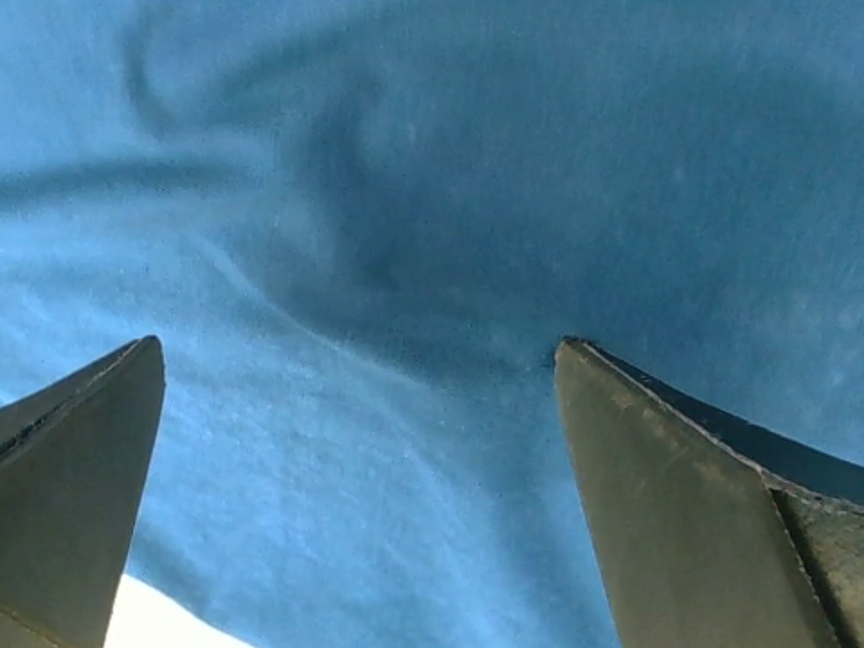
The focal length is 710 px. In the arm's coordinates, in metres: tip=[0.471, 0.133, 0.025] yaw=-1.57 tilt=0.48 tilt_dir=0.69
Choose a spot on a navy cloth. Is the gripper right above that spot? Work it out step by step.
Navy cloth: at (360, 108)
Going straight down, the gripper lands at: (377, 315)
Error right in the image: about -0.003 m
Error up in the image: about 0.048 m
Image right, in the arm's axes = (cos(yaw), sin(yaw)) = (cos(-1.57), sin(-1.57)) = (0.001, -1.000)
Image up, in the arm's axes = (-sin(yaw), cos(yaw)) = (1.000, 0.001)
Move = error right * image right + error up * image up = -0.003 * (0.001, -1.000) + 0.048 * (1.000, 0.001) = (0.048, 0.003) m
Goal = tip + move = (0.471, 0.133) + (0.048, 0.003) = (0.519, 0.136) m
Distance to move = sqrt(0.048^2 + 0.003^2) = 0.048 m
Lined up (within 0.02 m)? 0.048 >= 0.02, so no
